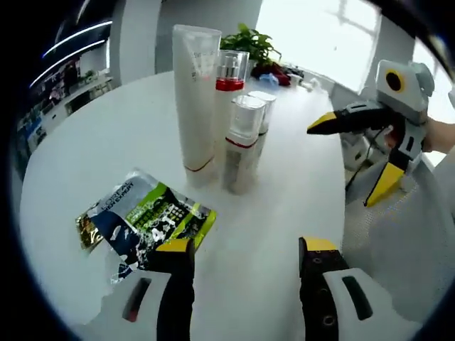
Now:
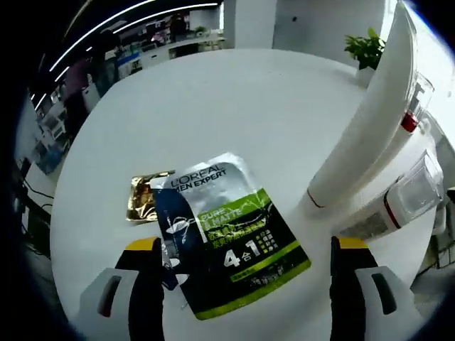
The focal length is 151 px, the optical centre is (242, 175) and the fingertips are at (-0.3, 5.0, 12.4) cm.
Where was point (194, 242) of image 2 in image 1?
[130, 236]
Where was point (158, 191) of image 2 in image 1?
[95, 217]
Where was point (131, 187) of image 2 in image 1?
[77, 227]
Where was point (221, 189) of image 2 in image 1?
[134, 195]
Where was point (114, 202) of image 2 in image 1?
[68, 243]
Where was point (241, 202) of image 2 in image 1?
[148, 196]
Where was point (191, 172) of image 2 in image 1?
[111, 194]
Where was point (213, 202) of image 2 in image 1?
[132, 205]
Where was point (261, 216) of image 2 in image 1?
[165, 198]
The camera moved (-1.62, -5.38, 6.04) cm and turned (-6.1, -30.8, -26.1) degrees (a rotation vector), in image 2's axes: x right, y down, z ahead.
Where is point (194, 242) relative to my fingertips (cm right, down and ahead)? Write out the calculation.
Same point in image 1: (130, 236)
Lens distortion: too large to triangulate
Depth by eye ~ 12.4 cm
Right of the camera ~ -4.3 cm
Down from the camera ~ 6.2 cm
Offset = (right, down, depth) - fingertips = (-4.3, 6.2, 12.4) - (-0.3, 5.0, 12.4) = (-4.0, 1.2, 0.0) cm
Between the fingers? maybe
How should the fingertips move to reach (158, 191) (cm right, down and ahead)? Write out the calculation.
Same point in image 1: (95, 217)
Lens distortion: too large to triangulate
Depth by eye ~ 15.1 cm
Right of the camera ~ -9.5 cm
Down from the camera ~ 1.8 cm
Offset = (right, down, depth) - fingertips = (-9.5, 1.8, 15.1) - (-0.3, 5.0, 12.4) = (-9.2, -3.2, 2.7) cm
Between the fingers? no
